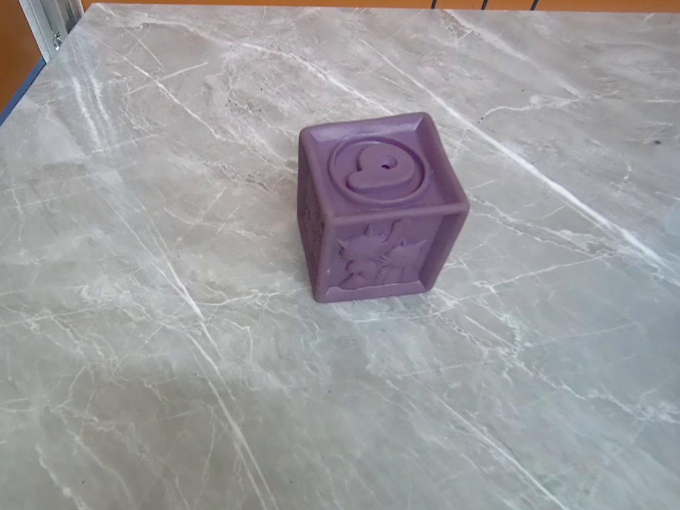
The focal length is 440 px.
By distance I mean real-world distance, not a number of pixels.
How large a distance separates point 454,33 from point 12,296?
0.341m

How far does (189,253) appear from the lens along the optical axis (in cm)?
22.2

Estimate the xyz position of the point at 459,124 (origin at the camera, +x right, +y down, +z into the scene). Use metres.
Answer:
(0.066, -0.072, 0.302)

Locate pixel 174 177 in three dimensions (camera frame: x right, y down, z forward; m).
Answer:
(-0.101, -0.045, 0.254)

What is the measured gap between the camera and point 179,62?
325 millimetres

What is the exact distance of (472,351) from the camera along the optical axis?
209 millimetres

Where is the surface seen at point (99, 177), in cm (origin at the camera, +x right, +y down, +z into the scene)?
(-14.9, -4.6, 24.8)

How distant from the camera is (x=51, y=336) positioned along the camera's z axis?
18.3cm

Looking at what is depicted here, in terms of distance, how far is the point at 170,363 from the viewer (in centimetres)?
18.4

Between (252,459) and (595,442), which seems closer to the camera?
(252,459)

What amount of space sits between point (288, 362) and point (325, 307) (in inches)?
1.28

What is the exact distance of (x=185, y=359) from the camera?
187mm

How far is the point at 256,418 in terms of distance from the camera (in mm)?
177

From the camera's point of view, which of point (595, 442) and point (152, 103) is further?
point (152, 103)

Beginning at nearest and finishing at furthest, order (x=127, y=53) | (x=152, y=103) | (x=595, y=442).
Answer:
1. (x=595, y=442)
2. (x=152, y=103)
3. (x=127, y=53)

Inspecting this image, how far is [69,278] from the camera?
0.667ft

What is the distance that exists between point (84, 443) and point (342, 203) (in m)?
0.142

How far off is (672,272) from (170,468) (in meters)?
0.237

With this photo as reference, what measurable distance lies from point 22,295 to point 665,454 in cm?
28.3

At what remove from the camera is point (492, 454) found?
18.4cm

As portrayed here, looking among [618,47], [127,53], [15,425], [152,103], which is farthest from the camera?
[618,47]

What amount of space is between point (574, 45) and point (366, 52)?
0.134 m

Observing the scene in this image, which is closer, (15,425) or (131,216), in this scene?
(15,425)
